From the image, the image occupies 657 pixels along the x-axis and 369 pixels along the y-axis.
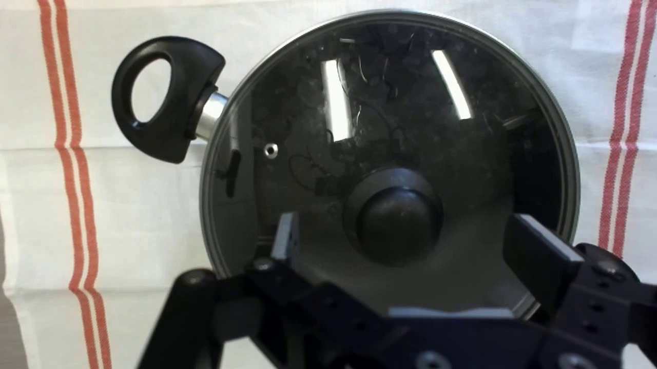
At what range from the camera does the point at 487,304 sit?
26.8cm

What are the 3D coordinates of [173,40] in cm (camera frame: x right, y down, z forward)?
(-10.4, -9.8, 25.2)

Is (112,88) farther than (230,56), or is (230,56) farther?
(230,56)

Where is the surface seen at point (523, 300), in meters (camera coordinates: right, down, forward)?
(0.130, 0.077, 0.252)

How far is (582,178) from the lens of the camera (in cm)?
34.2

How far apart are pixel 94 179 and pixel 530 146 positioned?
37.1cm

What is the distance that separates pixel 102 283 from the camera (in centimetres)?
37.7

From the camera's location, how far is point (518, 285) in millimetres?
258

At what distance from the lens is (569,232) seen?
9.20 inches

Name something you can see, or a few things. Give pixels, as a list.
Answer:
- lid [462,159]

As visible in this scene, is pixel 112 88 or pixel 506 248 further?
pixel 112 88

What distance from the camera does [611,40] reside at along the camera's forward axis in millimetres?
322

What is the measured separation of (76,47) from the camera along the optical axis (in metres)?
0.337

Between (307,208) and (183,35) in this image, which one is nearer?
(307,208)

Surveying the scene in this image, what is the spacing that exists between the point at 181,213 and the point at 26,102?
172mm

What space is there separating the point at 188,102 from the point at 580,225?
352mm

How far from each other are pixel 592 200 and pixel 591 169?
2.9cm

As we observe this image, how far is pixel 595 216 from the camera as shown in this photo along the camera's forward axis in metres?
0.346
